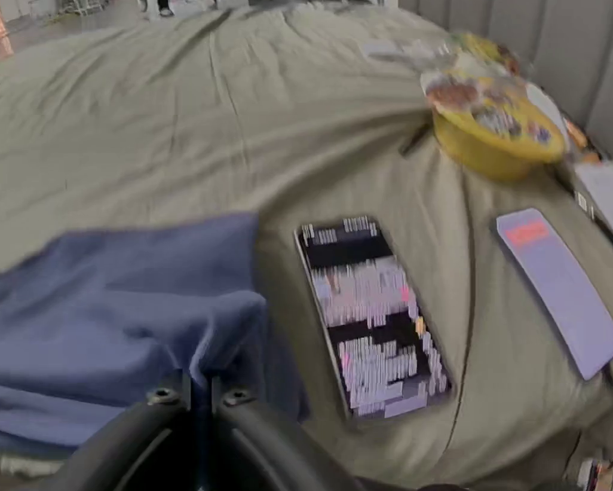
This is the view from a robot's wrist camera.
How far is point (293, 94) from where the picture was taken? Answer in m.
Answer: 0.433m
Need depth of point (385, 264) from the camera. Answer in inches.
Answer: 9.9in
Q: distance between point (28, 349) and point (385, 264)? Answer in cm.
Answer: 24.7cm
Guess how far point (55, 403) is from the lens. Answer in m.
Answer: 0.132m
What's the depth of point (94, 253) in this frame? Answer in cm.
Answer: 21.2cm
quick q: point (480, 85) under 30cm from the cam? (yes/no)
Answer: no
